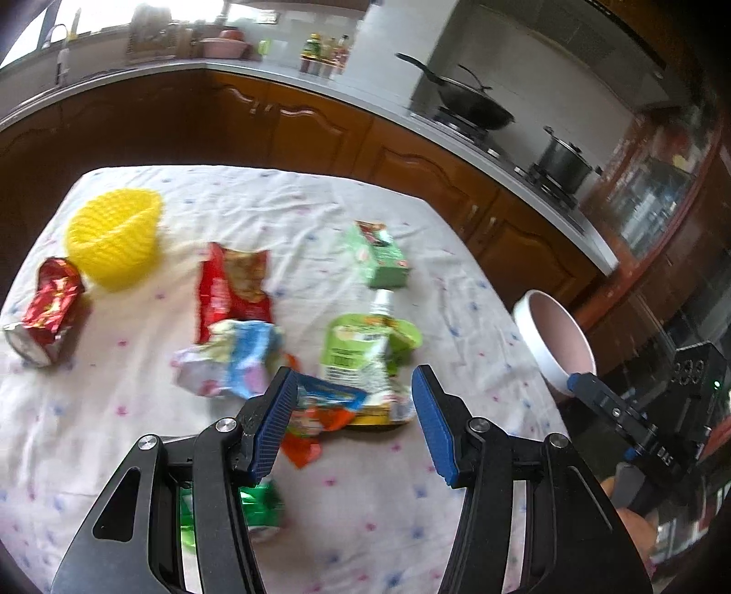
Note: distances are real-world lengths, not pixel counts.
Find the distance between the spot at column 266, row 163 and the spot at column 300, row 339.

40.7 inches

Is the spot at column 266, row 163 more than 52 inches from where the picture was taken?

nope

Which is nearest the camera out of the spot at column 204, row 422 and the spot at column 449, row 367?

the spot at column 204, row 422

